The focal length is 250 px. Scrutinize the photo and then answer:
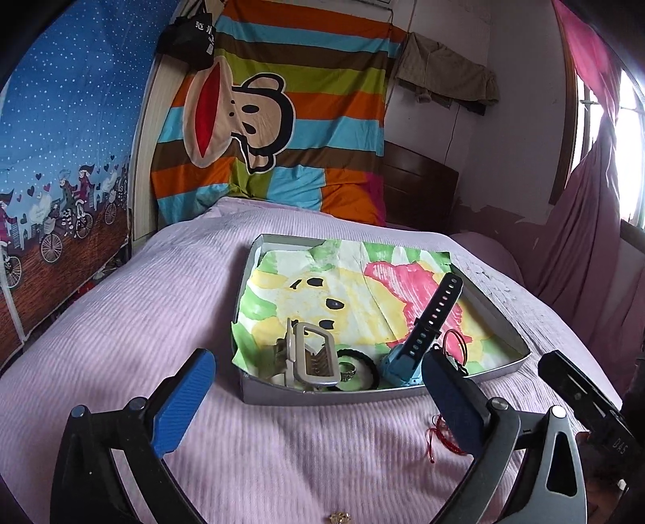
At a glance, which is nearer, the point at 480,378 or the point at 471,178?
the point at 480,378

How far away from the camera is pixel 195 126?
0.99m

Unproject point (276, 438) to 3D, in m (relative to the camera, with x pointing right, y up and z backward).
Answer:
(-0.030, -0.111, -0.149)

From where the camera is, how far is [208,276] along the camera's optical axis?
9.83 inches

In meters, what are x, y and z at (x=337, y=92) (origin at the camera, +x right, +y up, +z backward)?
(0.116, 1.171, -1.212)

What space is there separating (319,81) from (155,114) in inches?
38.64

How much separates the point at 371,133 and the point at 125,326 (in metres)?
1.57

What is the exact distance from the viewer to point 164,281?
21.5cm

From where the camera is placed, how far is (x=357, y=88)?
119.4 cm

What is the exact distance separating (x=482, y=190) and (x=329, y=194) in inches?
41.79

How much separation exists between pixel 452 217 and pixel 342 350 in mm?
1805

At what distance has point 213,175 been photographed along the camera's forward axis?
105.8cm

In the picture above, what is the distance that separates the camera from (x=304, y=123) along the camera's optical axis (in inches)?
49.03

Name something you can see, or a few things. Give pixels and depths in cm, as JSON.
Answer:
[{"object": "bedspread", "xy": [161, 323], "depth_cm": 17.3}, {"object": "tray", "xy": [494, 371], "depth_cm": 20.2}]

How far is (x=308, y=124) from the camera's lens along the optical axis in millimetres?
1249

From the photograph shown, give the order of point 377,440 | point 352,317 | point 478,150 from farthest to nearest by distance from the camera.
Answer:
point 478,150 → point 352,317 → point 377,440

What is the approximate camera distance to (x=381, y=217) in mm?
1320

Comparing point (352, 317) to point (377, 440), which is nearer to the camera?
point (377, 440)
